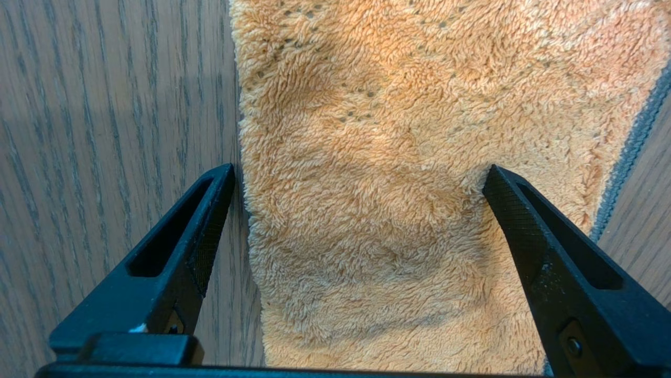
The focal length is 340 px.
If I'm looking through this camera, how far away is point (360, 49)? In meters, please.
Estimated at 0.105 meters.

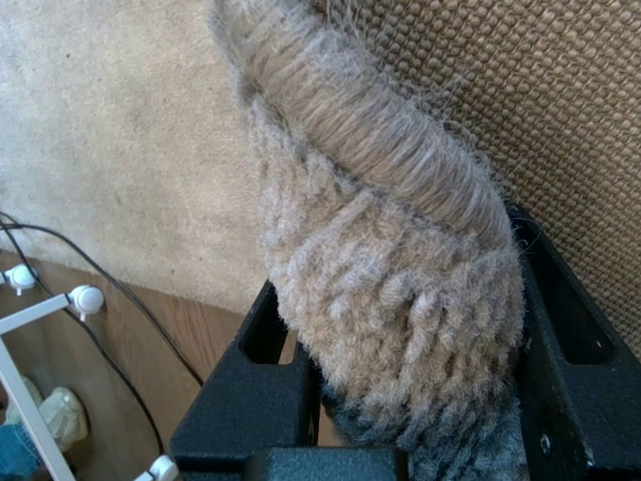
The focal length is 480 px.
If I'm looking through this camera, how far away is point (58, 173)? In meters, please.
Estimated at 0.687 meters.

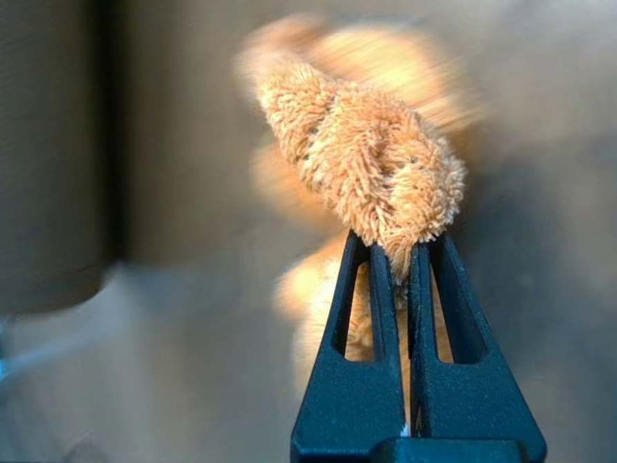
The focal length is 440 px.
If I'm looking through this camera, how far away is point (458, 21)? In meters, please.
Estimated at 0.170 meters.

